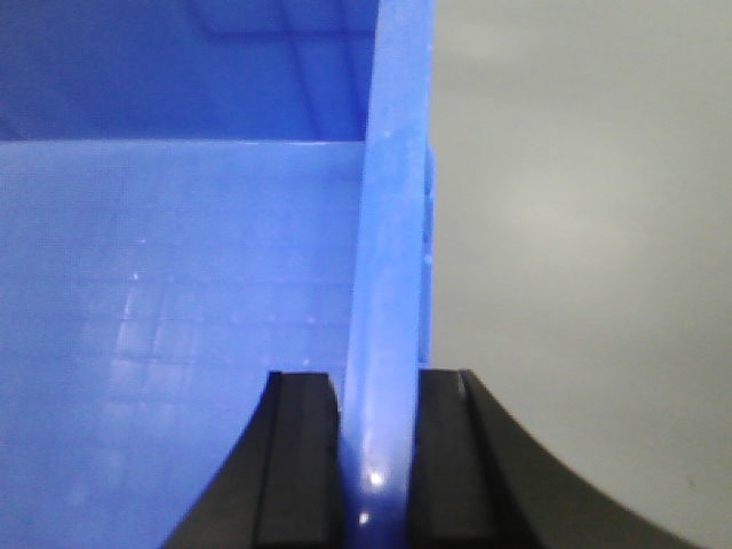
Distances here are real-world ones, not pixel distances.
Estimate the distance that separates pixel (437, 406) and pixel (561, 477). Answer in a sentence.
distance from pixel (437, 406) to pixel (561, 477) is roughly 2.8 cm
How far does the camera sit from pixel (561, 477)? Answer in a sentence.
From where the picture was taken, pixel (561, 477) is about 7.9 cm away.
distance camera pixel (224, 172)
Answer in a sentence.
The depth of pixel (224, 172) is 31.5 cm.
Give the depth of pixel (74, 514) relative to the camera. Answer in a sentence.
The estimated depth of pixel (74, 514) from the camera is 29.0 cm.
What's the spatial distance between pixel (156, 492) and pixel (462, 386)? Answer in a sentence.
distance from pixel (156, 492) to pixel (462, 386) is roughly 24.0 cm
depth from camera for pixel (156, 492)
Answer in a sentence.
The estimated depth of pixel (156, 492) from the camera is 29.1 cm.
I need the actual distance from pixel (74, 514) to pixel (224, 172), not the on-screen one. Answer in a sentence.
The actual distance between pixel (74, 514) and pixel (224, 172) is close to 19.3 cm.
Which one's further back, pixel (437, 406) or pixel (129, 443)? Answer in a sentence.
Depth comparison of pixel (437, 406) and pixel (129, 443): the farther is pixel (129, 443).
